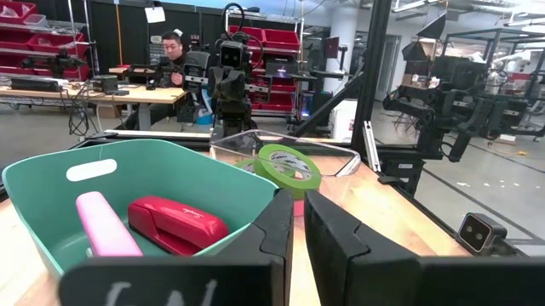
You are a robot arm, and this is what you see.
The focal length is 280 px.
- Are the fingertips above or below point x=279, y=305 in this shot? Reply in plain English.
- In the shot, the fingertips are above point x=279, y=305.
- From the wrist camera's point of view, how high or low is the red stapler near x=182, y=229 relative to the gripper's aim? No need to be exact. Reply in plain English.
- In the gripper frame, the vertical correction needed to align with the red stapler near x=182, y=229 is 5 in down.
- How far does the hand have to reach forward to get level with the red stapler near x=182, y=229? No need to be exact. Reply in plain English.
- Looking down the gripper's axis, the fingertips are behind the red stapler near x=182, y=229 by 7 in.
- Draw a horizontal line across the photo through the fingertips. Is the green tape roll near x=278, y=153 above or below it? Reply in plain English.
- In the photo, the green tape roll near x=278, y=153 is above the fingertips.
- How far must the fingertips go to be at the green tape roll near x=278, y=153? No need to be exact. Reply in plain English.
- Distance from the claw tips to the green tape roll near x=278, y=153 is estimated at 16 in.
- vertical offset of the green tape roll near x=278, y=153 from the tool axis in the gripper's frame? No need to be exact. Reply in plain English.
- The TCP, moving up or down in gripper coordinates to center on the green tape roll near x=278, y=153, needs to go 5 in down.
